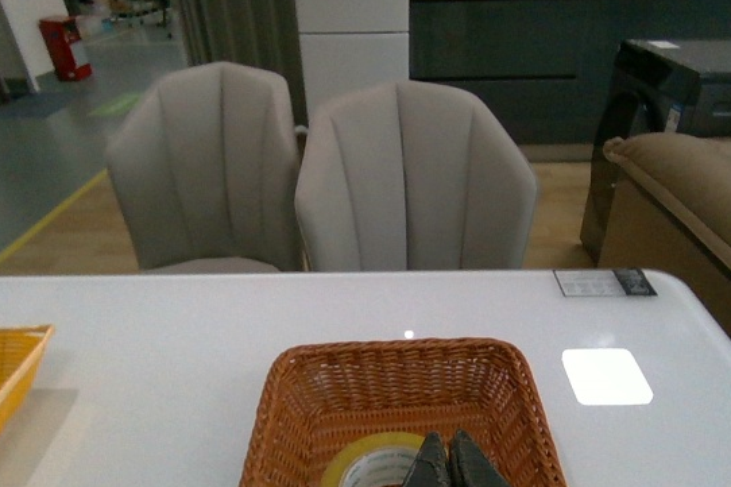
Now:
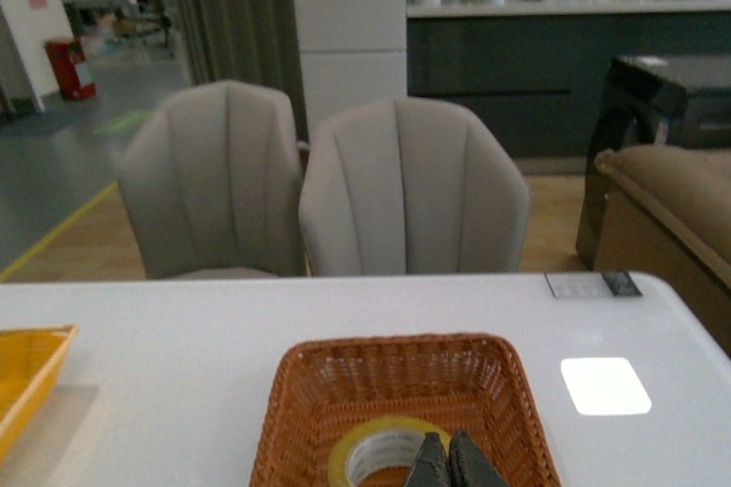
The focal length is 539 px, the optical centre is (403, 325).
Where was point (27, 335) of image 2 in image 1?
[0, 335]
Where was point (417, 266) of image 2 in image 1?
[418, 258]
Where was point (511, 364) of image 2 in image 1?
[520, 374]
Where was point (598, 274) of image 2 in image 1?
[609, 271]
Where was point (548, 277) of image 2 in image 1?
[556, 273]
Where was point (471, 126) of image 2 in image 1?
[476, 111]
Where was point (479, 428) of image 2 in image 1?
[484, 441]
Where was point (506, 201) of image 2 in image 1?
[512, 192]
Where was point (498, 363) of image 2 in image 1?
[505, 371]
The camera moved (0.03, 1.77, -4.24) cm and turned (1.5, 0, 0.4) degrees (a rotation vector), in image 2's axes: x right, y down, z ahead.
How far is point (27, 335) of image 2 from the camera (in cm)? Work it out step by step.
Match in image 1: (0, 335)
Lens distortion: small
Without the rotation = (0, 335) rotated by (-1.5, 0, -0.4) degrees = (0, 352)
Parallax in x = 0 - 27 = -27 px
Pixels from centre = 0 - 403 = -403 px
Depth = (focal length * move right - pixels from centre * move ahead) / parallax = (539 * 0.03 - (-403) * (-4.24)) / (-27) = (16.17 - 1708.72) / (-27) = -1692.55 / (-27) = 62.7 cm
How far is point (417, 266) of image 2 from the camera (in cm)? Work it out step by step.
Match in image 1: (418, 258)
Lens distortion: small
Without the rotation = (418, 258) rotated by (-1.5, 0, -0.4) degrees = (418, 272)
Parallax in y = 272 - 266 = 6 px, too small to triangulate
Depth: about 114.7 cm
